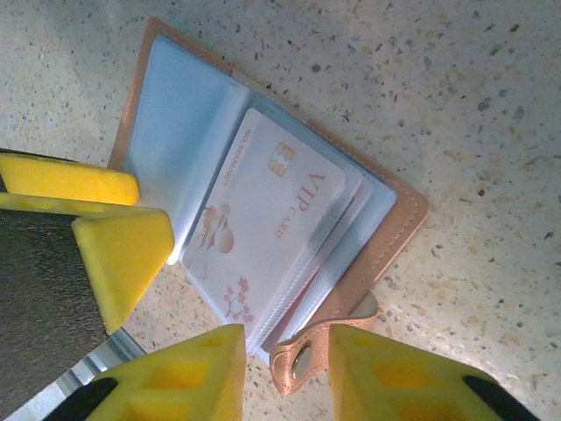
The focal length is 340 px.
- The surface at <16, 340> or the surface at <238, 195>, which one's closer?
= surface at <16, 340>
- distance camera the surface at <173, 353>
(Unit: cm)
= 7.3
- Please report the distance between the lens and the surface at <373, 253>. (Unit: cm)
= 13.0
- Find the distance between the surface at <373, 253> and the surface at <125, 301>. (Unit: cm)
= 8.6
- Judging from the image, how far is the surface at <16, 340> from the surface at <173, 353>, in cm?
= 4.3
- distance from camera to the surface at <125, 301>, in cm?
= 9.9
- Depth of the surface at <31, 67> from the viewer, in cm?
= 26.1
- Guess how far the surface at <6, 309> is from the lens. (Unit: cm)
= 8.0
